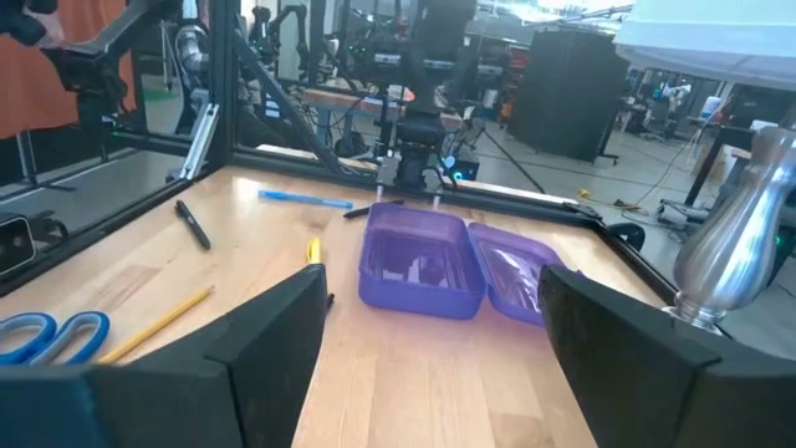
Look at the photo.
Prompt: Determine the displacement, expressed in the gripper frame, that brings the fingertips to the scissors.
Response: 0.268 metres to the left; 0.131 metres down; 0.141 metres forward.

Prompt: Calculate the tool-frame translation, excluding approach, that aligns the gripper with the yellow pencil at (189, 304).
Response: 0.203 metres to the left; 0.145 metres down.

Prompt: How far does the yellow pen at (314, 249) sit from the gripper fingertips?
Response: ~0.407 metres.

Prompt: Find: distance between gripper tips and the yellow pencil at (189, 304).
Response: ~0.335 metres.

